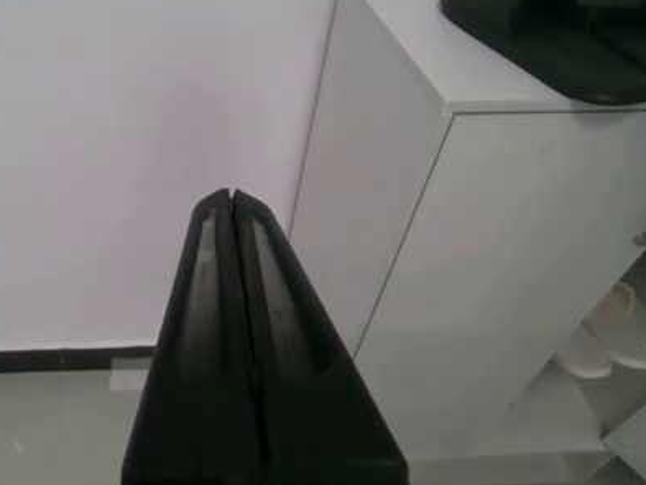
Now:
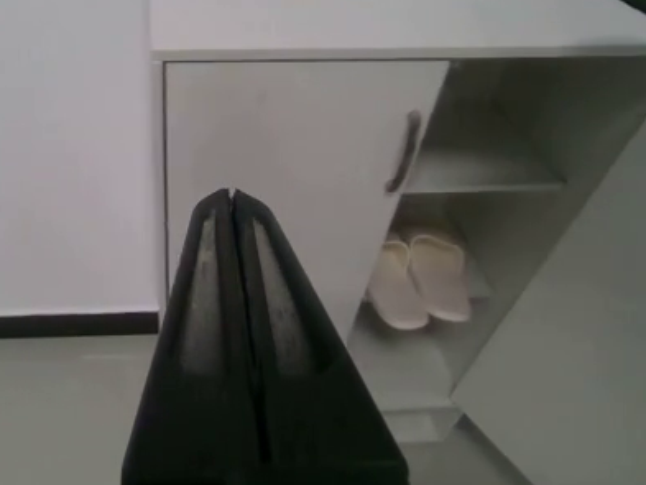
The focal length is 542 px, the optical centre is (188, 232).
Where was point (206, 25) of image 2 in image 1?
[484, 68]
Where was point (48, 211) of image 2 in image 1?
[173, 242]
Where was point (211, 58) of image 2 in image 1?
[510, 110]
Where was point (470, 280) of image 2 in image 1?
[639, 319]
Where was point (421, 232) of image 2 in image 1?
hidden
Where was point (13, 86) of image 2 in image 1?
[163, 115]
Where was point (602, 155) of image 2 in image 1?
out of view
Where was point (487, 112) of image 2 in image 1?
out of view
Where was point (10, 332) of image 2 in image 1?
[110, 364]
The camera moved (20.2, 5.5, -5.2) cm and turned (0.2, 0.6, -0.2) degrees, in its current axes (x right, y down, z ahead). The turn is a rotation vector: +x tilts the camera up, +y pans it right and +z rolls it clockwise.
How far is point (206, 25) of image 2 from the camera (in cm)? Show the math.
In image 1: (484, 68)
Lens distortion: small
Corrected for the turn = (484, 68) rotated by (-0.2, -0.6, 0.2) degrees = (477, 72)
Disparity in x = 477 − 206 = 271 px
Pixels from centre = 477 − 188 = 289 px
Depth = (focal length × move right − pixels from centre × move ahead) / disparity = (542 × 20.2 − 289 × (-5.2)) / 271 = (10948.4 − (-1502.8)) / 271 = 12451.2 / 271 = 45.9 cm
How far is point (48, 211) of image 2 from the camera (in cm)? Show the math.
In image 1: (173, 242)
Lens distortion: small
Corrected for the turn = (173, 242) rotated by (-0.2, -0.6, 0.2) degrees = (167, 244)
Disparity in x = 167 − 48 = 119 px
Pixels from centre = 167 − 188 = -21 px
Depth = (focal length × move right − pixels from centre × move ahead) / disparity = (542 × 20.2 − (-21) × (-5.2)) / 119 = (10948.4 − 109.2) / 119 = 10839.2 / 119 = 91.1 cm
